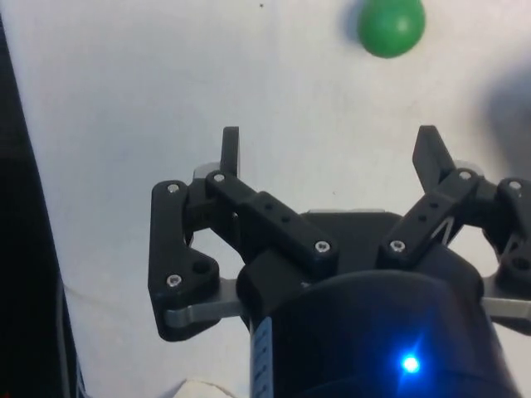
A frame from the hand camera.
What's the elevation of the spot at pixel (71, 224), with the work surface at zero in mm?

about 0 millimetres

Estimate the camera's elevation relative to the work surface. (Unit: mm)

about 354 millimetres

